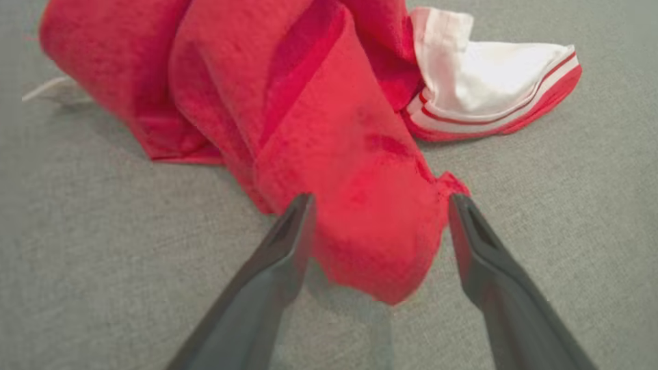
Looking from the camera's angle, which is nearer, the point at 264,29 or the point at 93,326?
the point at 264,29

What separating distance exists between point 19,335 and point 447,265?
200 millimetres

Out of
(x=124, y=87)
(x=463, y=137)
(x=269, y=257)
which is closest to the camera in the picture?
(x=269, y=257)

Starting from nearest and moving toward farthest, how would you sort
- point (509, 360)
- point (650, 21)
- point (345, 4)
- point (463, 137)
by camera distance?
point (509, 360)
point (345, 4)
point (463, 137)
point (650, 21)

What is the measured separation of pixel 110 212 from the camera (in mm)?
173

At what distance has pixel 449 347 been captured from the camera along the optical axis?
0.554ft

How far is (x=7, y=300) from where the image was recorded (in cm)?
15.2

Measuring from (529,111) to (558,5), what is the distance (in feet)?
0.688

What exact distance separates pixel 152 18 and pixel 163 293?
0.116 meters

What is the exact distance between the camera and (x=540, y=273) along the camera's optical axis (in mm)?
192

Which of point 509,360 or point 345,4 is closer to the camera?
point 509,360

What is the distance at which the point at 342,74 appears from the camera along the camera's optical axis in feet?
0.465

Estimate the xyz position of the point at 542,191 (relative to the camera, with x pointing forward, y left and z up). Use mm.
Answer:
(214, -147, -5)

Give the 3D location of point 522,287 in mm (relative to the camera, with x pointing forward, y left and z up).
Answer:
(68, -42, -22)

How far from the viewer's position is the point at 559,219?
0.208 meters

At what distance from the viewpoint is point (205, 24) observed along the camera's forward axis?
121 millimetres

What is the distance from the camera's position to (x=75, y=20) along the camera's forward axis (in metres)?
0.130

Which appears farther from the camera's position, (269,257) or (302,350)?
(302,350)

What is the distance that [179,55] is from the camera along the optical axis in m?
0.133

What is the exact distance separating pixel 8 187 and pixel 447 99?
0.735 feet

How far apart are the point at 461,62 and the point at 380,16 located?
51mm

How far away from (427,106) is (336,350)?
0.440 ft

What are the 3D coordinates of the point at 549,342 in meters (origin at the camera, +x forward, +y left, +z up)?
(0.057, -0.041, -0.030)
